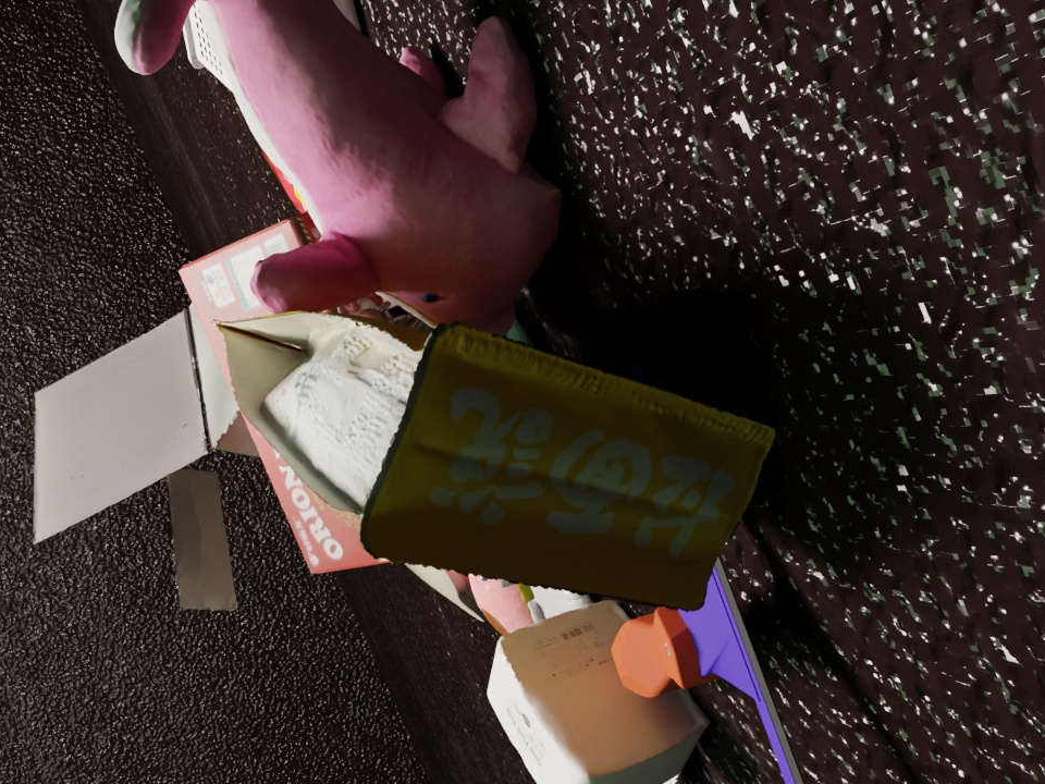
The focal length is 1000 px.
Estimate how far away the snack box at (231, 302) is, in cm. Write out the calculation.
Endpoints: (241, 238), (373, 565)
True size ≈ 24.0 cm
Size in pixels = √((373 - 241)² + (565 - 238)²) = 353 px
Depth = focal length × true size / size in pixels = 1000 × 24.0 / 353 = 68.0 cm
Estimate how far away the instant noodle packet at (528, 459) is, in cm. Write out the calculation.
Endpoints: (230, 381), (760, 470)
True size ≈ 23.6 cm
Size in pixels = √((760 - 230)² + (470 - 381)²) = 537 px
Depth = focal length × true size / size in pixels = 1000 × 23.6 / 537 = 43.9 cm
